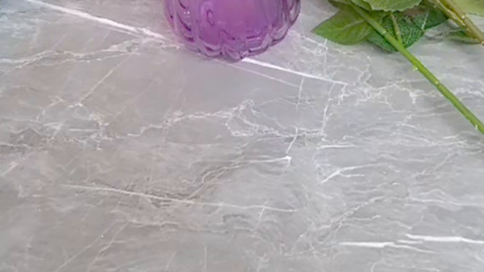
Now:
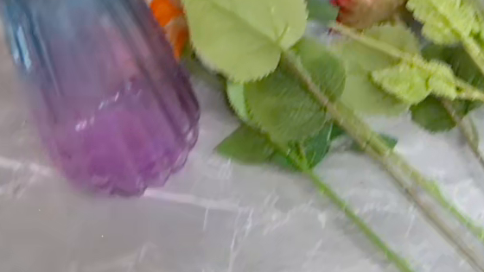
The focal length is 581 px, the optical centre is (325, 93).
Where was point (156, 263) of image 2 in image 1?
[254, 118]
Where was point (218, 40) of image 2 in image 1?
out of view
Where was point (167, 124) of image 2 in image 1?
out of view
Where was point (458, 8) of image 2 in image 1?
out of view
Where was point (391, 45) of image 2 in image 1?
out of view
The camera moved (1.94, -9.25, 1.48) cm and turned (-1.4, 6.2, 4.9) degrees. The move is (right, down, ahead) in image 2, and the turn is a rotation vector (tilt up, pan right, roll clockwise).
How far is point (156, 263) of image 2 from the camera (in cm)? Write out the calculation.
Match in image 1: (254, 118)
Lens distortion: small, but non-square pixels can throw off triangulation
Depth by eye ≈ 38.4 cm
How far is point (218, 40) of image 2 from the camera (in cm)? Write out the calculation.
Match in image 1: out of view, so can't triangulate
Depth by eye ≈ 36.6 cm
